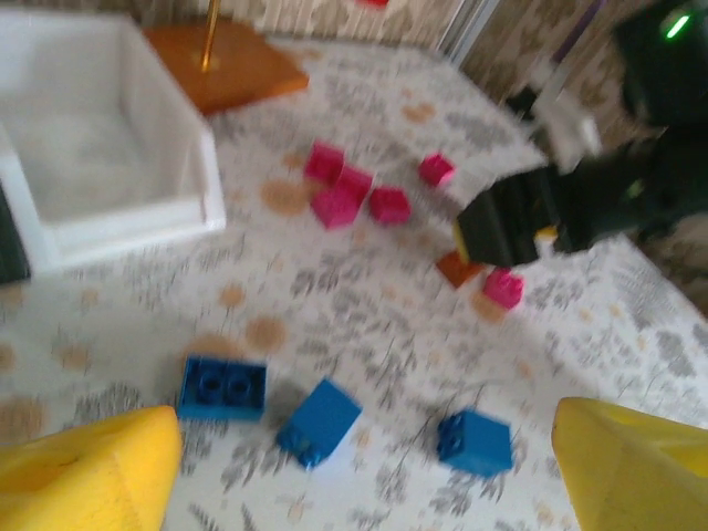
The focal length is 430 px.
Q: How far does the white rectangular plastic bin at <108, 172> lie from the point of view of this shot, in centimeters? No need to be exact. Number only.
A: 33
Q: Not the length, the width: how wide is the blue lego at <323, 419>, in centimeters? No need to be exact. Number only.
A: 3
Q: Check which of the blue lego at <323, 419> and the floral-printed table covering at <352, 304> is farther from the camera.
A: floral-printed table covering
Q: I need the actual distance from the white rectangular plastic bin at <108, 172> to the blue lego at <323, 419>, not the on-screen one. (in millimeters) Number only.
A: 252
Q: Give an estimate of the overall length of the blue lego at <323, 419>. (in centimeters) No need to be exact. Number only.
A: 5
